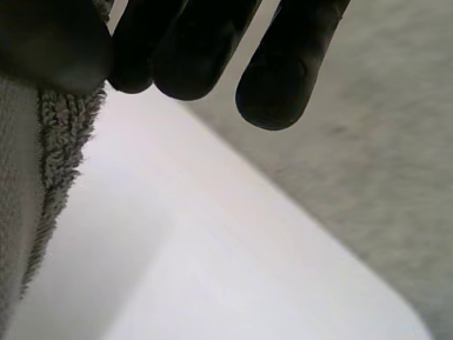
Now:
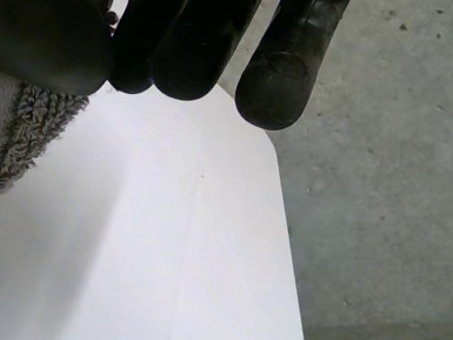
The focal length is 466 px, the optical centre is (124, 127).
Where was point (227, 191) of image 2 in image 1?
out of view
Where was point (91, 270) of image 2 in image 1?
out of view
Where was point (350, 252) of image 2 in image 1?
out of view
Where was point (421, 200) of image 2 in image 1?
out of view
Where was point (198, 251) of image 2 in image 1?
out of view
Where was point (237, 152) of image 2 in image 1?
out of view
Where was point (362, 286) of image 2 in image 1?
out of view
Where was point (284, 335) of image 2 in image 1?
out of view
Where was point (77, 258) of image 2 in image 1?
out of view
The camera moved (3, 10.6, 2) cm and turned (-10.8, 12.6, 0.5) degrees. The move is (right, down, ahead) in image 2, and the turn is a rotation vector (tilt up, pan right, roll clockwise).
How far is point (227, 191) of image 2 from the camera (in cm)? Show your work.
Same point in image 1: out of view, so can't triangulate
Depth by eye ≈ 44.6 cm
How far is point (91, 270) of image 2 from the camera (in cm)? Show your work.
Same point in image 1: out of view, so can't triangulate
Depth by eye ≈ 26.7 cm
